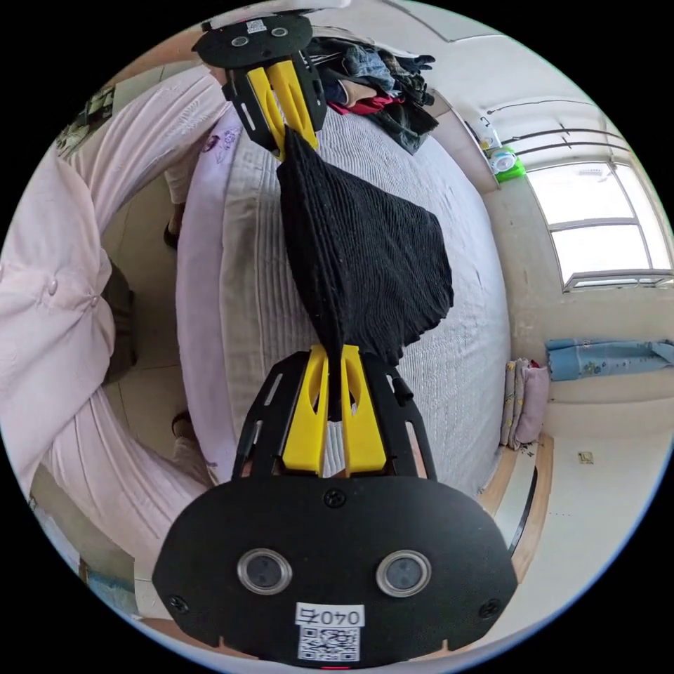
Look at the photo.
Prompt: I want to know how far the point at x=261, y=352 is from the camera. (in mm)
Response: Its depth is about 174 mm.

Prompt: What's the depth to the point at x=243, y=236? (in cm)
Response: 16.3 cm from the camera.

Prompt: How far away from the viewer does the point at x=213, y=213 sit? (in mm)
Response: 147 mm from the camera.

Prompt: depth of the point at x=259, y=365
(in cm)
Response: About 17.3 cm from the camera.

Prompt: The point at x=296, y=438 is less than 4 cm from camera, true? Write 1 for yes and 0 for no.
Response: 0

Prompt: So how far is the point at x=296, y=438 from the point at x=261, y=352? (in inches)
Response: Approximately 4.9 in.

